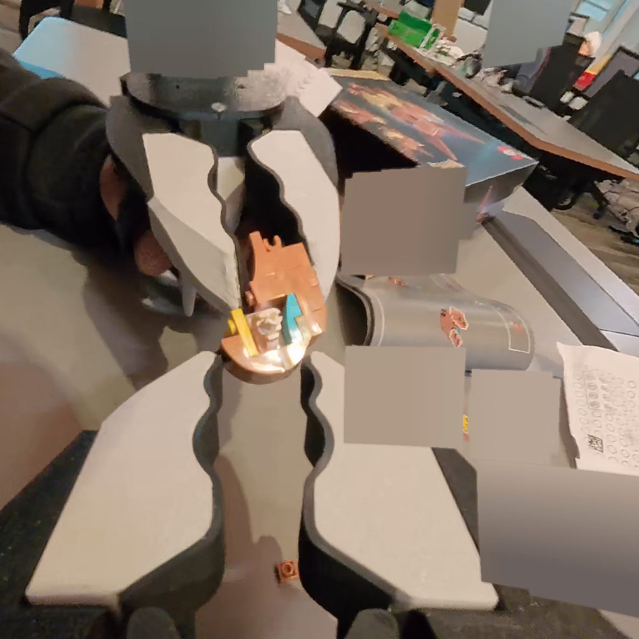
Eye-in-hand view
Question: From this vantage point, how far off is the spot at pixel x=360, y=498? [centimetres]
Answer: 8

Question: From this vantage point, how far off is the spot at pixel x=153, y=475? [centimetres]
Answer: 8

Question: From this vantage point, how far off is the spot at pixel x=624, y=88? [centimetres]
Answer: 297

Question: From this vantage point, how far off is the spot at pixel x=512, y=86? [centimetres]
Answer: 328

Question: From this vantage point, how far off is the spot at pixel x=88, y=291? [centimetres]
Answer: 26

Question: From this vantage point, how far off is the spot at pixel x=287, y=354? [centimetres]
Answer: 14

